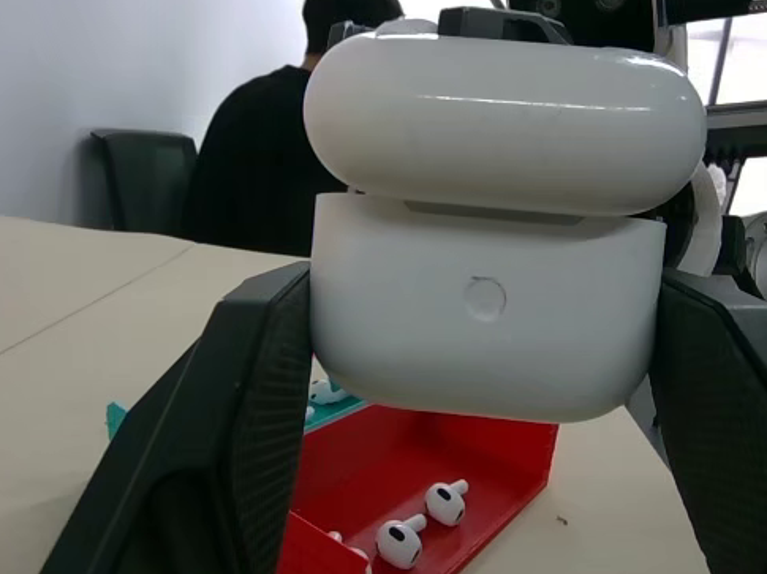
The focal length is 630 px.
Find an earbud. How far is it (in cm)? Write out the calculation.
Pixel: (397, 541)
Edges: (401, 522), (401, 568)
Span in the image = 568 - 522 = 46 px
Real span ≈ 1.7 cm
Distance from the camera = focal length * real span / span in the image = 630 * 1.7 / 46 = 23.3 cm
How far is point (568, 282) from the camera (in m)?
0.086
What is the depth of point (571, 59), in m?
0.080
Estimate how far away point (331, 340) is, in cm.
9.0
